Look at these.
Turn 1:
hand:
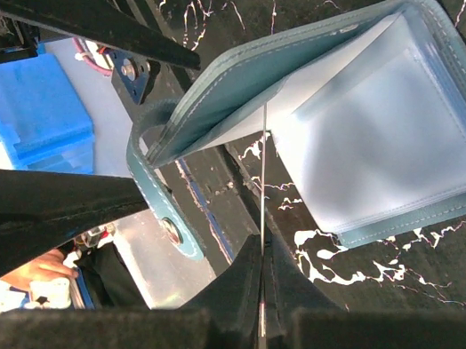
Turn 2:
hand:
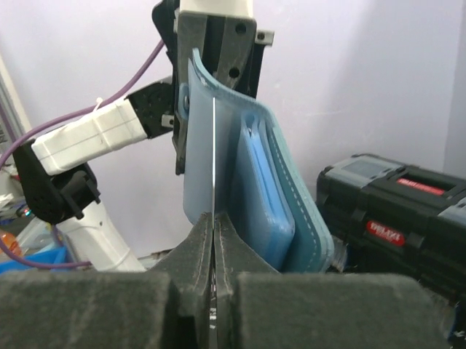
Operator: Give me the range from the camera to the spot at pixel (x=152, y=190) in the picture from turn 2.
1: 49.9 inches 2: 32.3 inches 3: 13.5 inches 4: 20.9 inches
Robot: 2: 32.3 inches
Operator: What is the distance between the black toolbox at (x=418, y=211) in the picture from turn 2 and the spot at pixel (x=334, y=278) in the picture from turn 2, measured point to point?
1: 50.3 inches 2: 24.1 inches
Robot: 2: 24.1 inches
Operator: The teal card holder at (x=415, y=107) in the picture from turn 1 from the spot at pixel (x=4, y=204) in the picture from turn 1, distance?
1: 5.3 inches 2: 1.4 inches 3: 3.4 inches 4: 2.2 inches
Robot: 1: 5.3 inches
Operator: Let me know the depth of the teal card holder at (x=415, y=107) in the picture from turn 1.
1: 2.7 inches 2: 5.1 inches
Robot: 2: 5.1 inches
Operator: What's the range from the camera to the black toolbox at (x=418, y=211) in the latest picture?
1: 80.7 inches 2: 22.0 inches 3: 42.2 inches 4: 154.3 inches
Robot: 2: 22.0 inches
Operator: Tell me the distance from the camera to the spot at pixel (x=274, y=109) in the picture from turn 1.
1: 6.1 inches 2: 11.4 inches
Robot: 1: 6.1 inches
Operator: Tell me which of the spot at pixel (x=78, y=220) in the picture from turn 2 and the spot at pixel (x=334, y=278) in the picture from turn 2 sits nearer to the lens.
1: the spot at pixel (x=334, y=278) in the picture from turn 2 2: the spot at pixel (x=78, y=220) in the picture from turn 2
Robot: 1: the spot at pixel (x=334, y=278) in the picture from turn 2
